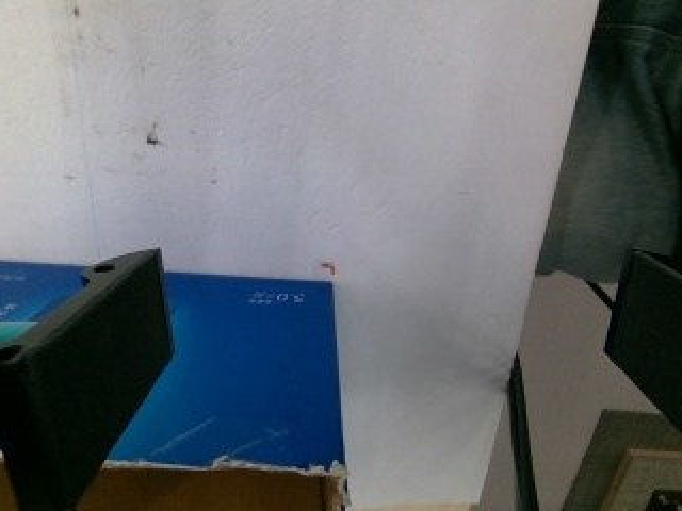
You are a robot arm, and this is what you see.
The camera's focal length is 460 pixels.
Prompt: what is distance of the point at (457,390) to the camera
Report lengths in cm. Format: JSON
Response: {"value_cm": 35.5}

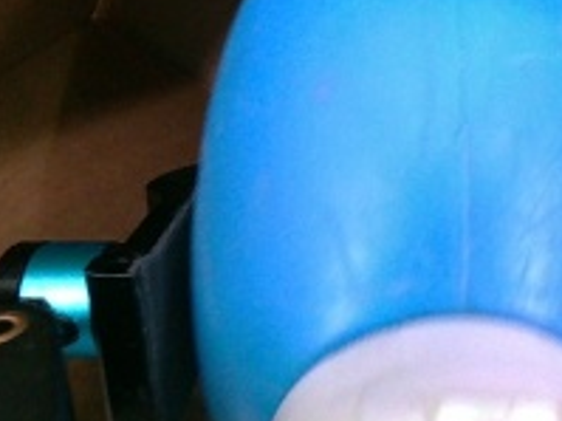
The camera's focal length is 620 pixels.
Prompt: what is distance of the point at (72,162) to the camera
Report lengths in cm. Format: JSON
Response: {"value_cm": 14.0}

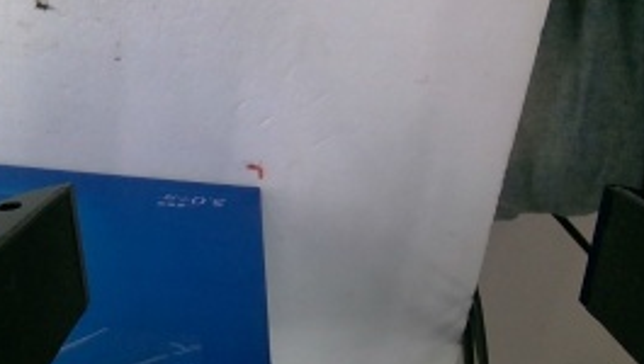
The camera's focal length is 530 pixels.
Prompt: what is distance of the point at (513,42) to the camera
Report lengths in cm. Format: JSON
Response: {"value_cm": 28.8}

